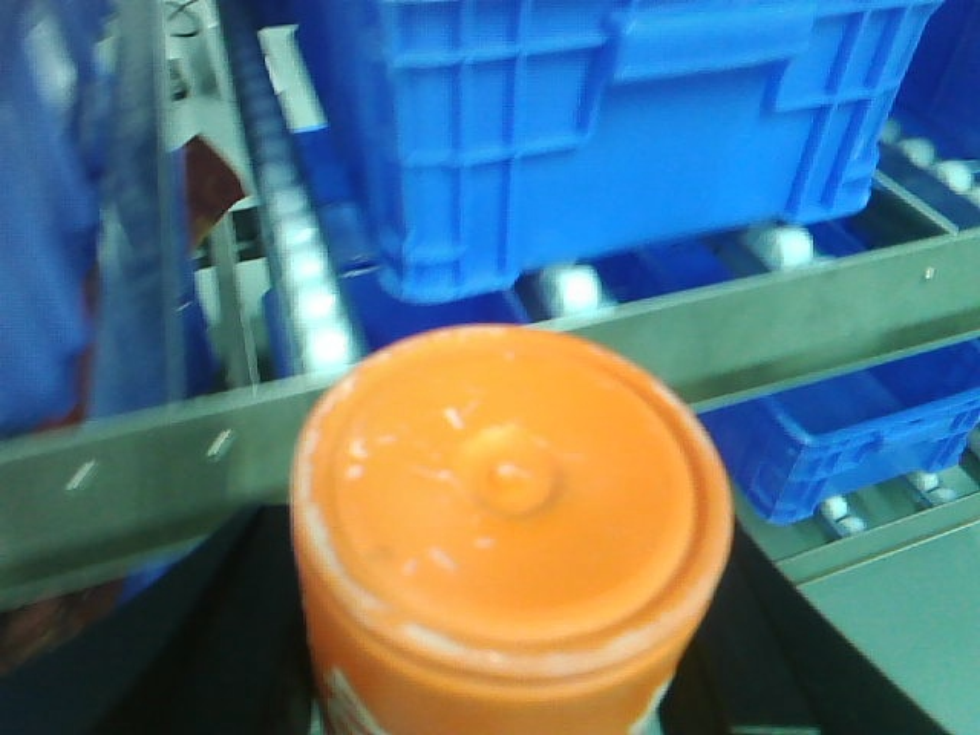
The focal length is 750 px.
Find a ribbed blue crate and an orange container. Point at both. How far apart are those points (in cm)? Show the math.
Ribbed blue crate: pixel (522, 137), depth: about 38.5 cm
Orange container: pixel (512, 504), depth: about 8.0 cm
Gap across the image: about 12.0 cm
Depth gap = 38.5 - 8.0 = 30.5 cm
Straight-line distance = sqrt(gap across the image^2 + depth gap^2) = sqrt(12.0^2 + 30.5^2) = 32.8 cm
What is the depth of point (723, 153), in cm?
43.2
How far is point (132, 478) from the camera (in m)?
0.343
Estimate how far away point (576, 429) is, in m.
0.087
